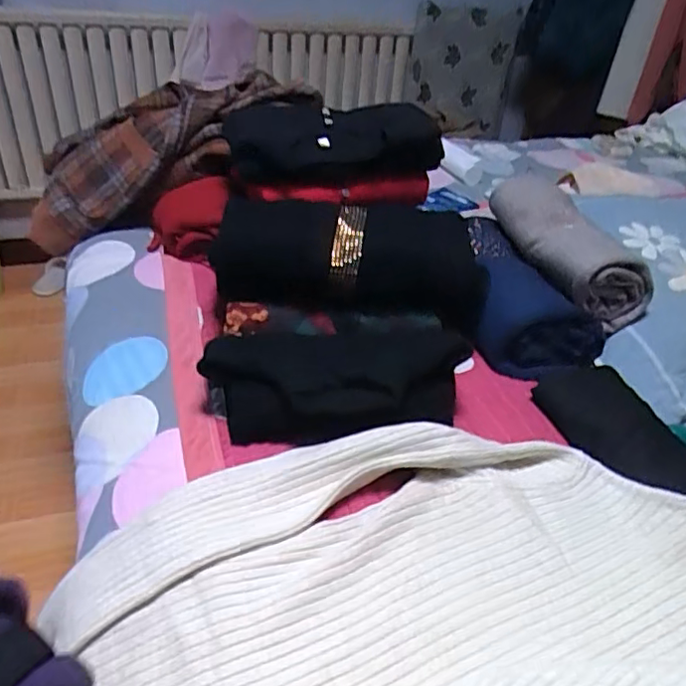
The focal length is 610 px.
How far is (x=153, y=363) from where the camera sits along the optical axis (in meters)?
0.66

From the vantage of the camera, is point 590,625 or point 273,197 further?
point 273,197

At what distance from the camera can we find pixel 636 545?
1.730 ft

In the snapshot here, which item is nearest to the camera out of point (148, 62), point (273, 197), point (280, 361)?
point (280, 361)

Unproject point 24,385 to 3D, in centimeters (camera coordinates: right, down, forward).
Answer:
(-87.1, 11.5, 166.3)

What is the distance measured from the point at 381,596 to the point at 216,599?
12.7 centimetres

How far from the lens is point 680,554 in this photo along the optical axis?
511 millimetres

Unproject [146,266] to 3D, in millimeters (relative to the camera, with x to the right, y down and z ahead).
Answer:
(-268, -104, 830)

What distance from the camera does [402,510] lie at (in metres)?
0.53

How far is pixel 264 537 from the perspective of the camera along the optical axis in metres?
0.50

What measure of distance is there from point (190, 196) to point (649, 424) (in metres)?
0.66

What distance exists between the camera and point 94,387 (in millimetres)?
662

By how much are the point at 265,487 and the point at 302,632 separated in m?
0.13

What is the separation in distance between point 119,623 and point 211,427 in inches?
7.66

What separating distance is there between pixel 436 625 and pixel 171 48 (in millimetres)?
1691

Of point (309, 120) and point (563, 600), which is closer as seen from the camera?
point (563, 600)

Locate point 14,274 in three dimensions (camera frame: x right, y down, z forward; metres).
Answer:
(-1.075, -0.223, 1.990)

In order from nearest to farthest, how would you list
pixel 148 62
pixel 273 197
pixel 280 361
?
pixel 280 361 < pixel 273 197 < pixel 148 62

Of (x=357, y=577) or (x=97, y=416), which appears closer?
(x=357, y=577)

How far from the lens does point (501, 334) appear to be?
0.71 m

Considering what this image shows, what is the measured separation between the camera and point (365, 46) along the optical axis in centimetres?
201.0

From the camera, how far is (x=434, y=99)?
2129 mm

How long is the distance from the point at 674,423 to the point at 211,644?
53.4 centimetres
